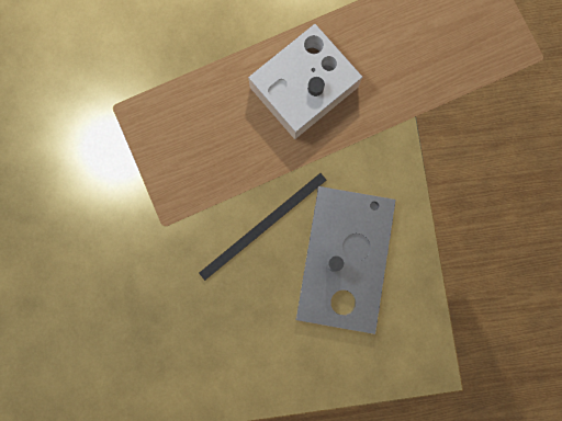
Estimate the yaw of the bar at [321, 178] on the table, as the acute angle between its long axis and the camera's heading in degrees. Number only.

50

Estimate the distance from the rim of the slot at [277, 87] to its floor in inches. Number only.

0.2

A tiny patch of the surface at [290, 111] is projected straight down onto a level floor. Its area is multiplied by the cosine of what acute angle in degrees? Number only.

0

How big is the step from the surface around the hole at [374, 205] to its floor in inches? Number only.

0.5

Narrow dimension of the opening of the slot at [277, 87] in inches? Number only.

0.7

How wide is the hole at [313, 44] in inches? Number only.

1.1

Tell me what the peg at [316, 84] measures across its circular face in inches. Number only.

0.9

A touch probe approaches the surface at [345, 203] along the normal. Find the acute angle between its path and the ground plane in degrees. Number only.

90

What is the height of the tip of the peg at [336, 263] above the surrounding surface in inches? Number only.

1.6

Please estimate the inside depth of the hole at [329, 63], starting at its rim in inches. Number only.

1.4

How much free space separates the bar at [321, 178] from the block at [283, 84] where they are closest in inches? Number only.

2.5

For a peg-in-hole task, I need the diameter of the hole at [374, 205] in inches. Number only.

0.5

